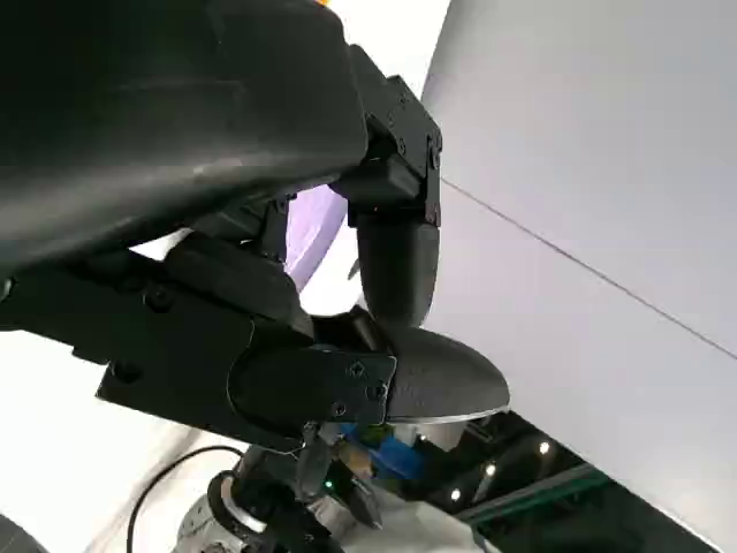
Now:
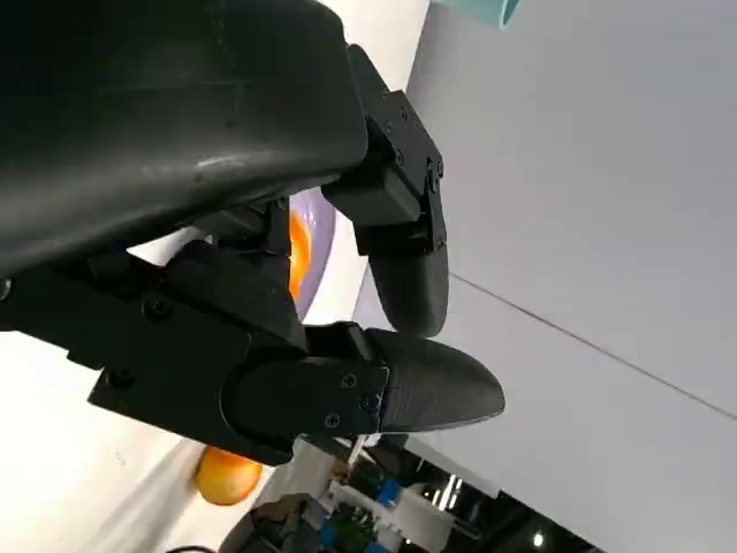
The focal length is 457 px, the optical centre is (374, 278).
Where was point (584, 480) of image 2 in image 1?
[589, 411]
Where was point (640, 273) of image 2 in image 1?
[679, 218]
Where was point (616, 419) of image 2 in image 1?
[629, 359]
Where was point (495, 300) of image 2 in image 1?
[523, 234]
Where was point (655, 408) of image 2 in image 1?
[671, 352]
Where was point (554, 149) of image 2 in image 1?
[606, 77]
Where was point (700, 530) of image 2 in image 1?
[693, 463]
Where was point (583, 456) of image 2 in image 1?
[591, 389]
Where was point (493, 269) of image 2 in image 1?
[524, 202]
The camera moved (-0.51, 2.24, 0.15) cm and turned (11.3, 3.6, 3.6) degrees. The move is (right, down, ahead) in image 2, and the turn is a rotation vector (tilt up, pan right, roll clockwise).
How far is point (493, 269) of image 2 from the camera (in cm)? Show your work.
In image 1: (524, 202)
Lens distortion: small
Corrected for the turn = (524, 202) rotated by (-11.3, -3.6, -3.6) degrees = (489, 285)
Parallax in y = 285 - 269 = 16 px
Pixels from centre = 285 - 278 = 7 px
Depth = (focal length · move down - pixels from centre · move ahead) / parallax = (457 · 2.24 - 7 · 0.15) / 16 = (1023.68 - 1.05) / 16 = 1022.63 / 16 = 63.9 cm
